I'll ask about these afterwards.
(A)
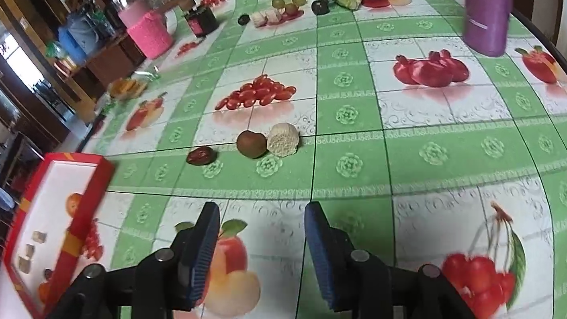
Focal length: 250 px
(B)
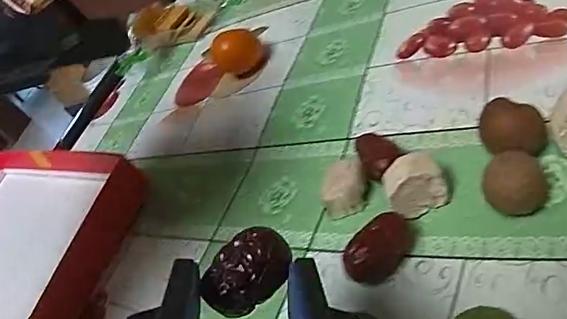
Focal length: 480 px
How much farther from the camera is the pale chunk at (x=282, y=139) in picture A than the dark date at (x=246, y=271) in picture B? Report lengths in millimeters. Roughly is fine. 77 mm
